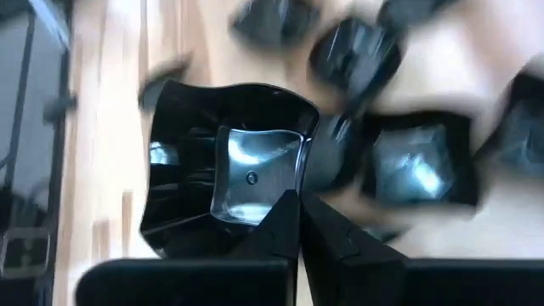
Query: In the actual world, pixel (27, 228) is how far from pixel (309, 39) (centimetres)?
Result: approximately 41.3 centimetres
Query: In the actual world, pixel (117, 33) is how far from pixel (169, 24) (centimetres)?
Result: approximately 9.1 centimetres
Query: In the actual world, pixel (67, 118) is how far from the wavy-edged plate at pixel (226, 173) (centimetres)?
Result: approximately 36.5 centimetres
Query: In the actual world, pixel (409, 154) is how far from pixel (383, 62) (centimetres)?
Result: approximately 9.0 centimetres
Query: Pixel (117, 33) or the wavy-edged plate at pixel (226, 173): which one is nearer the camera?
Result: the wavy-edged plate at pixel (226, 173)
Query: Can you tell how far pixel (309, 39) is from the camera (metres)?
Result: approximately 0.311 metres
